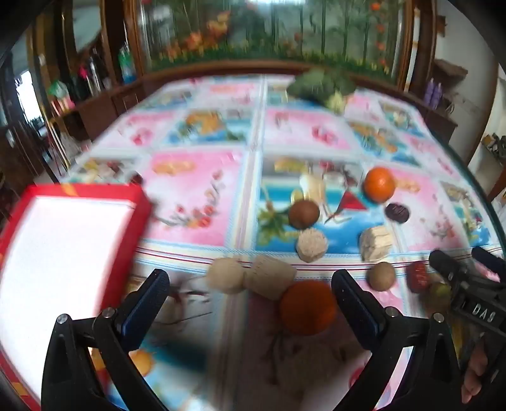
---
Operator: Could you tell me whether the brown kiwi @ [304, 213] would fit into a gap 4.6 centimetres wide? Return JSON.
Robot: {"answer": true}
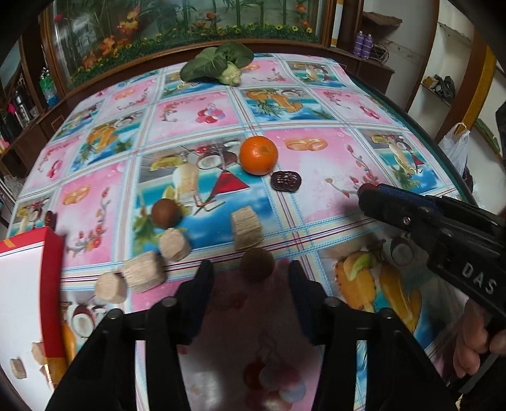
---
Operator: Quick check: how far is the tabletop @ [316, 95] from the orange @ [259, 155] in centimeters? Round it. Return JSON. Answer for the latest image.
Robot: {"answer_cm": 25}
